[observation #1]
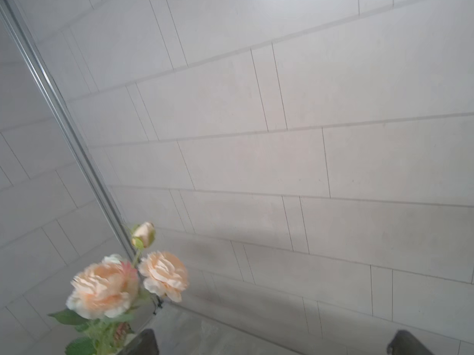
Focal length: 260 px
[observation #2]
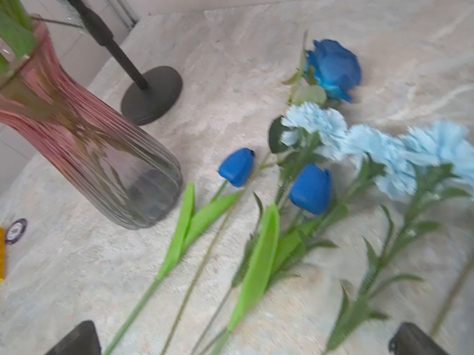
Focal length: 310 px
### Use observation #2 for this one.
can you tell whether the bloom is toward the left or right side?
Right

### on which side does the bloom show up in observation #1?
Left

